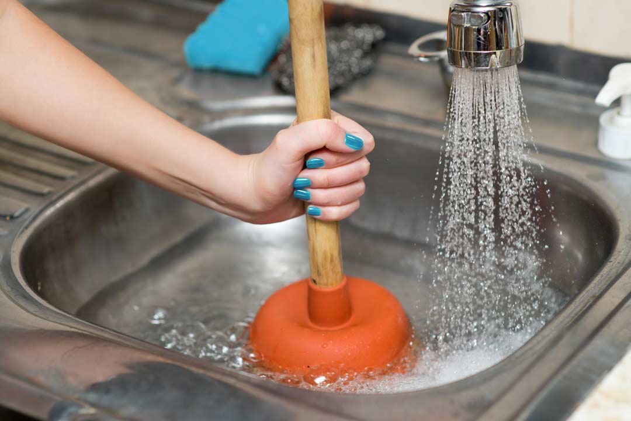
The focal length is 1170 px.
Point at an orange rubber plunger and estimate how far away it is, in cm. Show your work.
Pixel: (330, 327)
Endpoints: (250, 332), (409, 323)
Size in pixels = sqrt((409 - 250)^2 + (332 - 323)^2) = 159 px
Actual size ≈ 12.5 cm
Distance = focal length * actual size / size in pixels = 1170 * 12.5 / 159 = 92.0 cm
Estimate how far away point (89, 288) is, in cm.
105.4
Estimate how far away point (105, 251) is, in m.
1.076
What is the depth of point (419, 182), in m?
1.082
